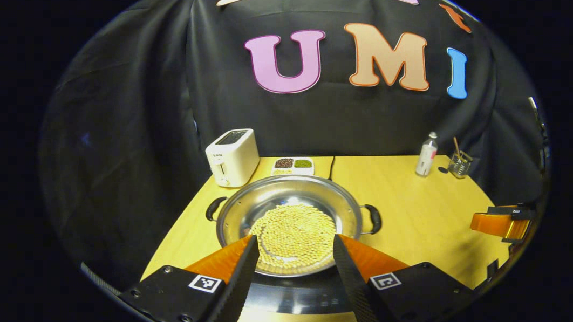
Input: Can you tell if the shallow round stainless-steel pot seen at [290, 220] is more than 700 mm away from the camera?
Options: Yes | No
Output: No
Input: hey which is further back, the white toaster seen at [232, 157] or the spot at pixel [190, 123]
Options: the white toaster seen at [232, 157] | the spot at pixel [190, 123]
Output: the spot at pixel [190, 123]
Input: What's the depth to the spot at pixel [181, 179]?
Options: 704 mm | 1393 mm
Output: 704 mm
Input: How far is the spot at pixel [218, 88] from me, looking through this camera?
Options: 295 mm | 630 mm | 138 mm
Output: 630 mm
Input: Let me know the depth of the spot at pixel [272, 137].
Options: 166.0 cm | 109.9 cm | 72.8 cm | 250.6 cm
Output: 72.8 cm
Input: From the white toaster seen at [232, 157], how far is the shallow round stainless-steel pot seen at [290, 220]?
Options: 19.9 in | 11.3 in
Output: 11.3 in
